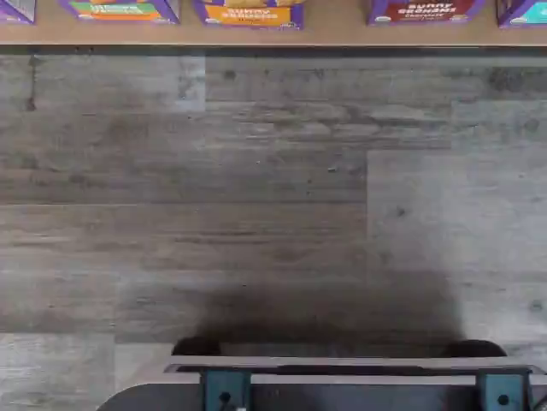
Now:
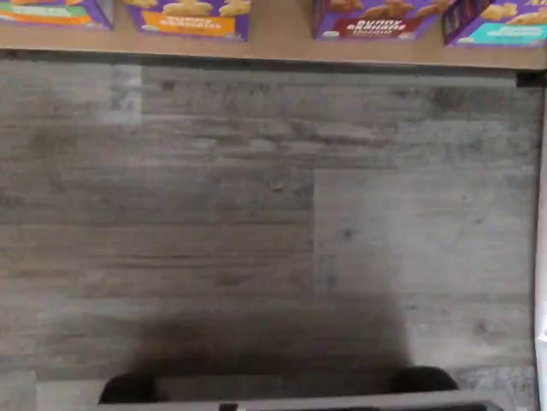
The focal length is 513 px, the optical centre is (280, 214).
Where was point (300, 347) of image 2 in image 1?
[354, 320]
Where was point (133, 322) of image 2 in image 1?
[200, 293]
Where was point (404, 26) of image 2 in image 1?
[455, 8]
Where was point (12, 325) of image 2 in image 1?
[94, 294]
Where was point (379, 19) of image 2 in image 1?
[429, 2]
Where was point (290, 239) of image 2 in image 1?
[344, 217]
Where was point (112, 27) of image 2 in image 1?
[179, 22]
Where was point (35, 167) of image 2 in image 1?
[113, 152]
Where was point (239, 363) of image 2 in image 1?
[296, 333]
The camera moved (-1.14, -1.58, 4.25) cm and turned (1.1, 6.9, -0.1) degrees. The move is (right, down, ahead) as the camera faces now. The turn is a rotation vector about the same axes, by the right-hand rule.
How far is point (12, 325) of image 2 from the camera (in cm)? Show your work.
Same point in image 1: (94, 294)
Lens distortion: small
Without the rotation = (94, 294) rotated by (-1.1, -6.9, 0.1) degrees = (20, 308)
Shift in y = 308 - 325 = -17 px
Pixels from centre = 308 - 214 = 94 px
Depth = (focal length · move down - pixels from centre · move ahead) / shift = (513 · (-1.58) - 94 · 4.25) / (-17) = (-810.54 - 399.5) / (-17) = -1210.04 / (-17) = 71.2 cm
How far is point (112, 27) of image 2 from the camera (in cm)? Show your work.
Same point in image 1: (179, 22)
Lens distortion: small
Without the rotation = (179, 22) rotated by (-1.1, -6.9, 0.1) degrees = (114, 27)
Shift in x = 114 - 112 = 2 px, too small to triangulate
Estimated depth ≈ 65.7 cm
